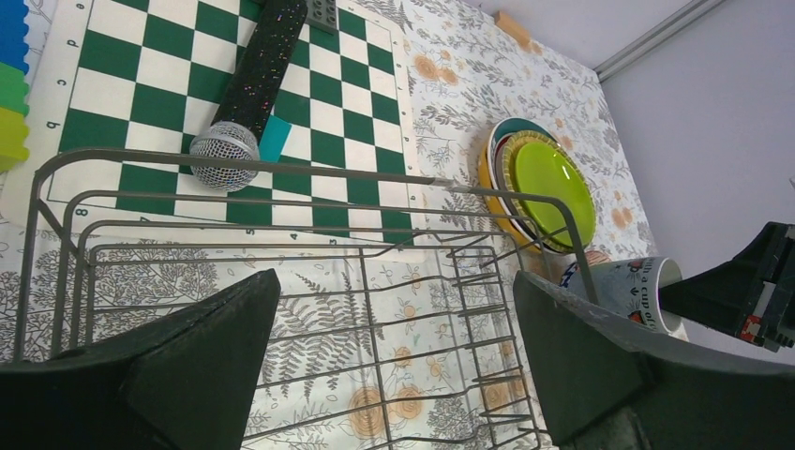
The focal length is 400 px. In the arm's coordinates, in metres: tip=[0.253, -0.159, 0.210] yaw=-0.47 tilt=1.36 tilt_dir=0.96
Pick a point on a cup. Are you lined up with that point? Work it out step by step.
Cup: pixel (630, 280)
Where the gripper would land, going straight down: (249, 350)
Error right in the image ≈ 0.303 m
Error up in the image ≈ 0.072 m
Image right, in the arm's axes = (cos(yaw), sin(yaw)) = (cos(-0.47), sin(-0.47)) = (0.892, -0.453)
Image up, in the arm's axes = (-sin(yaw), cos(yaw)) = (0.453, 0.892)
Move = error right × image right + error up × image up = 0.303 × (0.892, -0.453) + 0.072 × (0.453, 0.892) = (0.303, -0.073) m
New position = tip + move = (0.253, -0.159) + (0.303, -0.073) = (0.556, -0.232) m
Length of the move = √(0.303² + (-0.073)²) = 0.312 m
Lined up (within 0.02 m)? 0.312 ≥ 0.02, so no
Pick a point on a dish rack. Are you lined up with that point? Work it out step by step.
Dish rack: pixel (465, 304)
Where the gripper would land, going straight down: (249, 350)
Error right in the image ≈ 0.216 m
Error up in the image ≈ 0.067 m
Image right, in the arm's axes = (cos(yaw), sin(yaw)) = (cos(-0.47), sin(-0.47)) = (0.892, -0.453)
Image up, in the arm's axes = (-sin(yaw), cos(yaw)) = (0.453, 0.892)
Move = error right × image right + error up × image up = 0.216 × (0.892, -0.453) + 0.067 × (0.453, 0.892) = (0.223, -0.038) m
New position = tip + move = (0.253, -0.159) + (0.223, -0.038) = (0.476, -0.197) m
Length of the move = √(0.223² + (-0.038)²) = 0.226 m
Lined up (within 0.02 m)? 0.226 ≥ 0.02, so no
